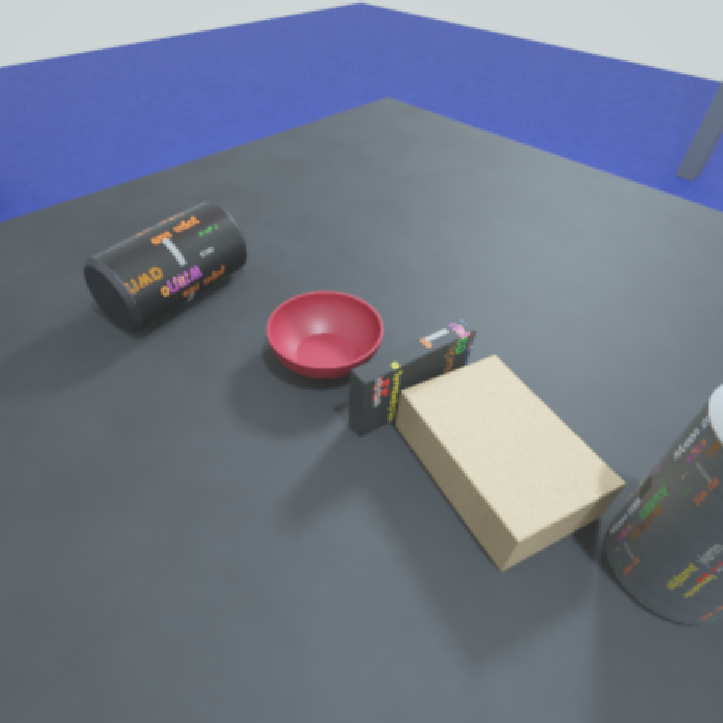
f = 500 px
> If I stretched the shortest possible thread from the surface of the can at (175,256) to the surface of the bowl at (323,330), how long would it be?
7.5 centimetres
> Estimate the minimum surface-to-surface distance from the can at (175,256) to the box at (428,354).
17.3 centimetres
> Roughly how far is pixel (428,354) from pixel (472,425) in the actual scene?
5.3 centimetres
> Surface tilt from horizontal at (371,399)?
90 degrees
